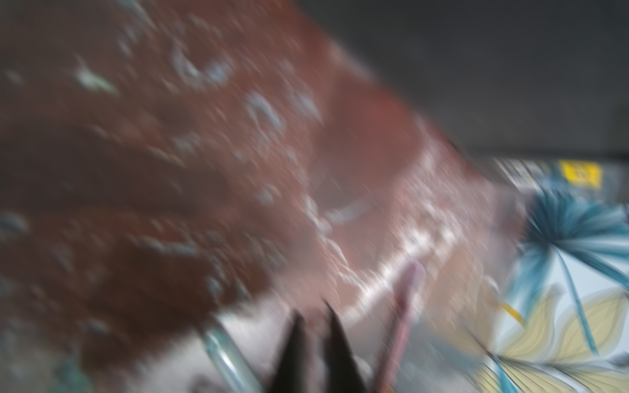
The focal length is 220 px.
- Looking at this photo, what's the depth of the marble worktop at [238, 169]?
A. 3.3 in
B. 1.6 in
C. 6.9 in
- A. 3.3 in
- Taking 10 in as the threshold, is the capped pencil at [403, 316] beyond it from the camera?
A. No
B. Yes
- A. No
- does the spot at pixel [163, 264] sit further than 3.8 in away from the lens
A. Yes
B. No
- B. No
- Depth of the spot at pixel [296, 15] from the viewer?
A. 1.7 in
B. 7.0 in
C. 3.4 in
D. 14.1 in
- C. 3.4 in
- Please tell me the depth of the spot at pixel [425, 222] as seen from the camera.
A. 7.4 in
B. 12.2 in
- A. 7.4 in
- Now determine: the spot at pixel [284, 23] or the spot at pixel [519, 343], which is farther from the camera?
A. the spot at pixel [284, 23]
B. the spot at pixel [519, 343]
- B. the spot at pixel [519, 343]
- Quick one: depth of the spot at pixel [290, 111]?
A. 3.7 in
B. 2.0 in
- A. 3.7 in
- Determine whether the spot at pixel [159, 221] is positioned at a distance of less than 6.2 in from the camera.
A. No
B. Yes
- B. Yes
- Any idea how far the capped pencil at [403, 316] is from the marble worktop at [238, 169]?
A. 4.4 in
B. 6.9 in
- B. 6.9 in
